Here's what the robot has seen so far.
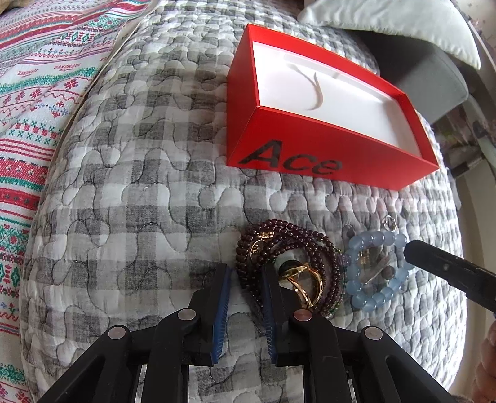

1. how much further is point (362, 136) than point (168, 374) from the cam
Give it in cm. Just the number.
7.2
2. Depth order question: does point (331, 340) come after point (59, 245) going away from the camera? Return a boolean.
False
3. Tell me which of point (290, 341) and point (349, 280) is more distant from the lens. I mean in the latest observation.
point (349, 280)
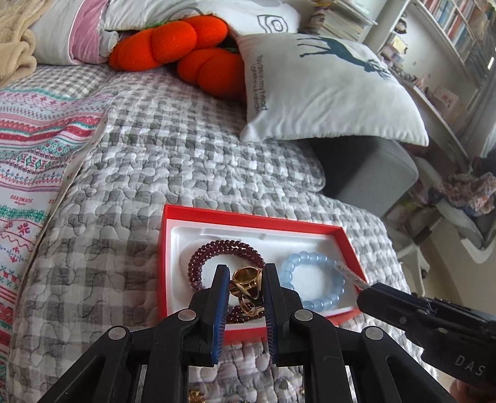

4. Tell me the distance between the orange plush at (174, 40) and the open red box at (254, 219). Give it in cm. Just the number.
53.1
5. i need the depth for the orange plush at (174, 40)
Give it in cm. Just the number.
43.9
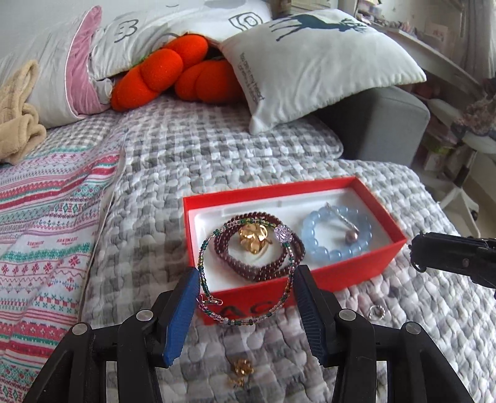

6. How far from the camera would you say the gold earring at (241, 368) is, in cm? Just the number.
14.2
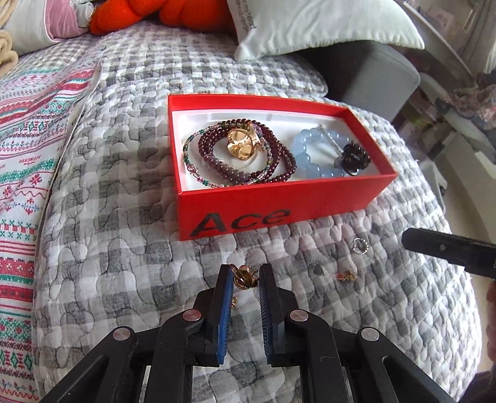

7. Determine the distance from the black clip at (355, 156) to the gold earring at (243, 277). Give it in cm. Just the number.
12.5
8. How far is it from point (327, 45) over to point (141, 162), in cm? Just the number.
40.7
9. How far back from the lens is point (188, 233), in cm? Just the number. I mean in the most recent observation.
15.1
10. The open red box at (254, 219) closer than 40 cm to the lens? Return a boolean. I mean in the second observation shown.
True
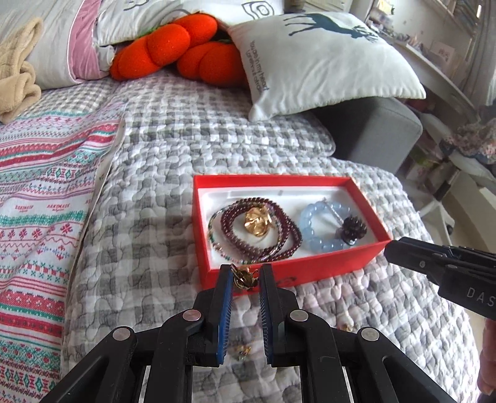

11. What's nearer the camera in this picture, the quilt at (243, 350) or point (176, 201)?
quilt at (243, 350)
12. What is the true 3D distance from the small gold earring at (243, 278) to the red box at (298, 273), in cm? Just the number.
7.9
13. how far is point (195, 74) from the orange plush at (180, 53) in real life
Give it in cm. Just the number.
8.3
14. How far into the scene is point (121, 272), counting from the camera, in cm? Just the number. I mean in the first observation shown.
10.6
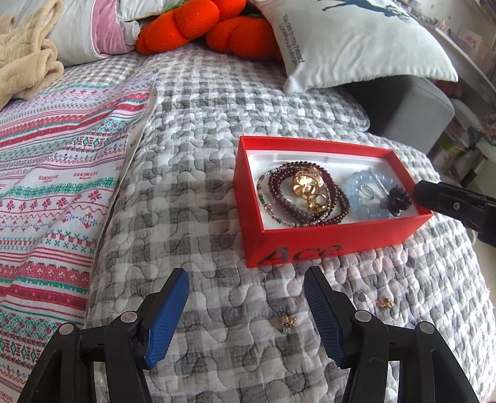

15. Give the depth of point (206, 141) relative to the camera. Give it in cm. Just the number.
26.0
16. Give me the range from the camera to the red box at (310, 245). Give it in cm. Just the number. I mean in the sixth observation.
16.5
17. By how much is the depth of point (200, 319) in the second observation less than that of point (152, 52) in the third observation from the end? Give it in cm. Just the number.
25.3
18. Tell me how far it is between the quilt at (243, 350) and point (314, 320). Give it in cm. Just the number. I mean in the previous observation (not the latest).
12.2
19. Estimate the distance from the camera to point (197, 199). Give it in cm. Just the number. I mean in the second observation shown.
25.7
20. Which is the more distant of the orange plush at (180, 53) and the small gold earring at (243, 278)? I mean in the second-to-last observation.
orange plush
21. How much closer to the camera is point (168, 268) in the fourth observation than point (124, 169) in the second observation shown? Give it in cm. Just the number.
9.9
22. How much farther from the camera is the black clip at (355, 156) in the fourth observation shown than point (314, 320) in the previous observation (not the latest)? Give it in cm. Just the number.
9.7
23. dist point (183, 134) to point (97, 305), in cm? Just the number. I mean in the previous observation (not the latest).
30.8
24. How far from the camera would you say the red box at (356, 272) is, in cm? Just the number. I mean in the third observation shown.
17.5
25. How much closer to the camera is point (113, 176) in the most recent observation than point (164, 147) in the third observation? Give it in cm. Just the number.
14.2
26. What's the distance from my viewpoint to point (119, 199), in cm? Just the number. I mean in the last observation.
21.8
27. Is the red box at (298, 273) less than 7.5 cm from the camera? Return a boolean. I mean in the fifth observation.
False
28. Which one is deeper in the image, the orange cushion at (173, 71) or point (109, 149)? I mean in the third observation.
orange cushion at (173, 71)
